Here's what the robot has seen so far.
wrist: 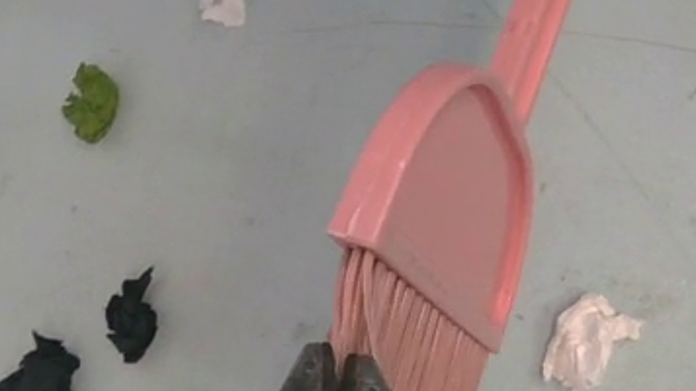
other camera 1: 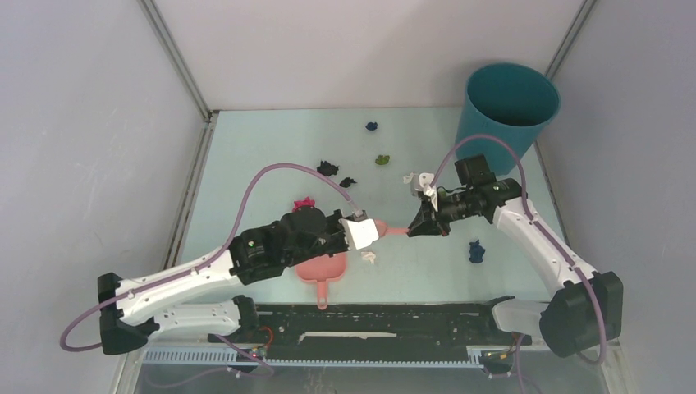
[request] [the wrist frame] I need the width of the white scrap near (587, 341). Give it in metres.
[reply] approximately 0.029 meters
